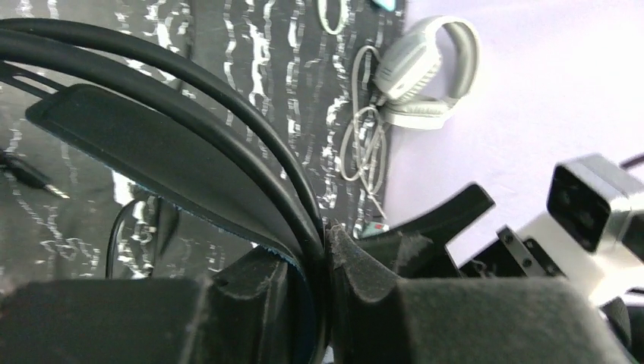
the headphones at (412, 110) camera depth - 546 millimetres
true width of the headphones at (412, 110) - 211 millimetres
